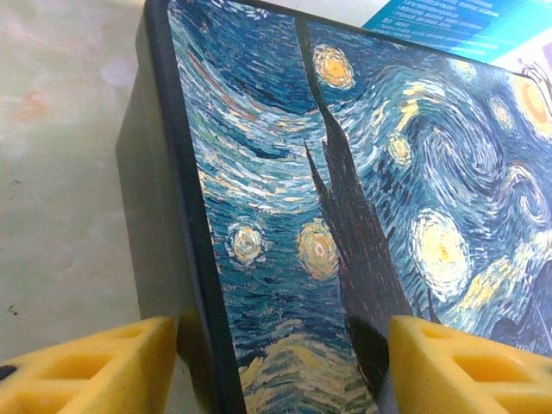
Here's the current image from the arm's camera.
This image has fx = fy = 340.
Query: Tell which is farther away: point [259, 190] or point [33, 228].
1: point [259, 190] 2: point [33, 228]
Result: 2
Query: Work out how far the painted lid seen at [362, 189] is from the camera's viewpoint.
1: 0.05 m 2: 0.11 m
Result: 2
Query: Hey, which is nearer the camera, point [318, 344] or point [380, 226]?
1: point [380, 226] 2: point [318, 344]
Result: 2
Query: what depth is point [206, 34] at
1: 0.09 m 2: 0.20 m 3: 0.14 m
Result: 1
